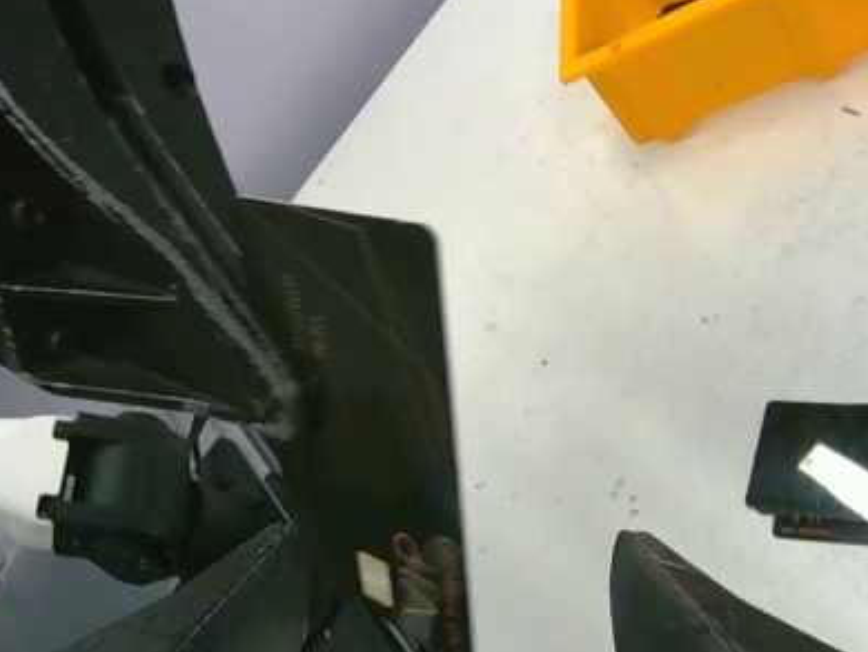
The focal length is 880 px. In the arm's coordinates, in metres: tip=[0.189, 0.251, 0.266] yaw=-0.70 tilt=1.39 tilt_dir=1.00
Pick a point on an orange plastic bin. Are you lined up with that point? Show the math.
Orange plastic bin: at (697, 5)
Spot straight below the gripper: (462, 548)
Error right in the picture ≈ 0.007 m
Error up in the picture ≈ 0.347 m
Picture right, in the arm's axes = (cos(yaw), sin(yaw)) = (cos(-0.70), sin(-0.70)) = (0.765, -0.644)
Picture up, in the arm's axes = (-sin(yaw), cos(yaw)) = (0.644, 0.765)
Move = error right × picture right + error up × picture up = 0.007 × (0.765, -0.644) + 0.347 × (0.644, 0.765) = (0.229, 0.261) m
Target = tip + move = (0.189, 0.251) + (0.229, 0.261) = (0.418, 0.512) m
Distance to move = √(0.229² + 0.261²) = 0.347 m
Lined up (within 0.02 m)? 0.347 ≥ 0.02, so no
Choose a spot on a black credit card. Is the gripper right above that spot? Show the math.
Black credit card: at (831, 461)
Spot straight below the gripper: (462, 548)
Error right in the picture ≈ 0.009 m
Error up in the picture ≈ 0.117 m
Picture right, in the arm's axes = (cos(yaw), sin(yaw)) = (cos(-0.70), sin(-0.70)) = (0.765, -0.644)
Picture up, in the arm's axes = (-sin(yaw), cos(yaw)) = (0.644, 0.765)
Move = error right × picture right + error up × picture up = 0.009 × (0.765, -0.644) + 0.117 × (0.644, 0.765) = (0.082, 0.084) m
Target = tip + move = (0.189, 0.251) + (0.082, 0.084) = (0.271, 0.335) m
Distance to move = √(0.082² + 0.084²) = 0.117 m
Lined up (within 0.02 m)? 0.117 ≥ 0.02, so no
